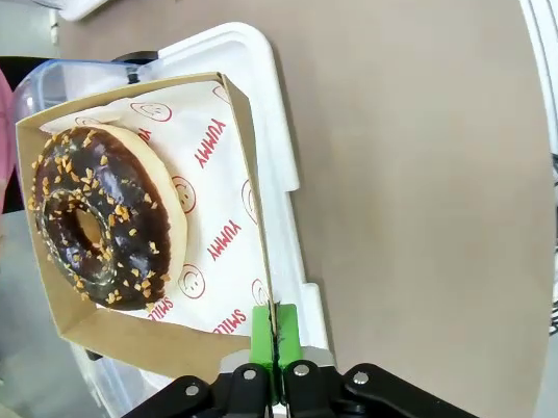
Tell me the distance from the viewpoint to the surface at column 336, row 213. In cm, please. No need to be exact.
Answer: Roughly 38 cm.
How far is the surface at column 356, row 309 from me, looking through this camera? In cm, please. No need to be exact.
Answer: About 39 cm.
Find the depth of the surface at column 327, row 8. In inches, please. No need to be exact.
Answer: The surface at column 327, row 8 sits about 13 in away.
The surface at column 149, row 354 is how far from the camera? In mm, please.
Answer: About 183 mm from the camera.
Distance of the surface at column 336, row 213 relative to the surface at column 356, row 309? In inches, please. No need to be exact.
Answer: Roughly 4 in in a straight line.
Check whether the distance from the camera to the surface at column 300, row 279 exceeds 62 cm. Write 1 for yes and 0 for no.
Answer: 0
